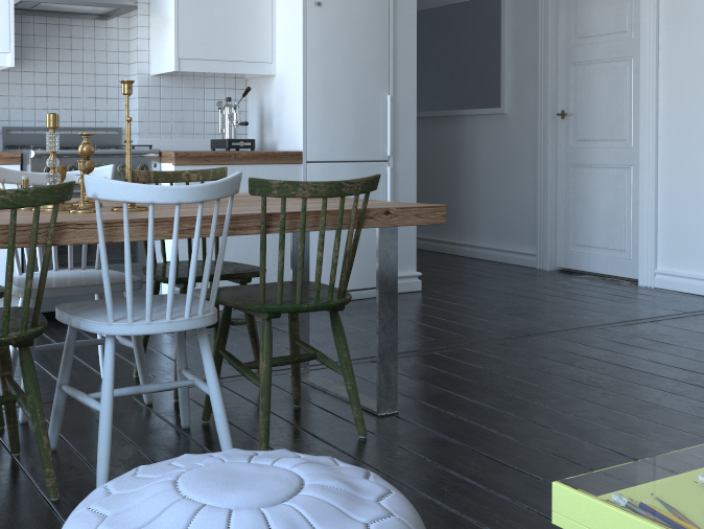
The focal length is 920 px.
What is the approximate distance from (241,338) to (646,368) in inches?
70.6

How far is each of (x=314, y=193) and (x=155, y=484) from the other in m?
1.33

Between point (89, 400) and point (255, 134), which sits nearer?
point (89, 400)

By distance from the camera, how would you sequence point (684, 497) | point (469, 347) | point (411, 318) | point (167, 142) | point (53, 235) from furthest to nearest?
point (684, 497), point (167, 142), point (411, 318), point (469, 347), point (53, 235)

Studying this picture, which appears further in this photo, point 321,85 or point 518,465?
point 321,85

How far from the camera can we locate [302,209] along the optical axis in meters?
2.69

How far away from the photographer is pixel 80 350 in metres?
4.11

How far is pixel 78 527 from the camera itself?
142cm

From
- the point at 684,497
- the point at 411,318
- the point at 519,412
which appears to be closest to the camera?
the point at 519,412

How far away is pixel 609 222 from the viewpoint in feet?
20.9

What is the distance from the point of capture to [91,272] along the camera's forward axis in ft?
11.2

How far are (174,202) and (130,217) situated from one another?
178mm

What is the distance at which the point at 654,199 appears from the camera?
5943mm

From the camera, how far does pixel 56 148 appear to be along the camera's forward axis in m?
2.84

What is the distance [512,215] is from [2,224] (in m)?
5.23

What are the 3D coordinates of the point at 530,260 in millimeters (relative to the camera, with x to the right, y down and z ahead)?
(1314, -36, 6931)

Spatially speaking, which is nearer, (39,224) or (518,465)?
(39,224)

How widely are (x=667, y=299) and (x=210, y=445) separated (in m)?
3.58

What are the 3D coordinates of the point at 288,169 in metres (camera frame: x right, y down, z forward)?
(-0.36, -0.53, 5.16)

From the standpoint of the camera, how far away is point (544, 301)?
5481 mm

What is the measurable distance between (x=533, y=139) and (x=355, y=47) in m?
2.06

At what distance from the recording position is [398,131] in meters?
5.62

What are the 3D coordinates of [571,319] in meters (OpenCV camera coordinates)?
(1.15, 0.28, 4.95)
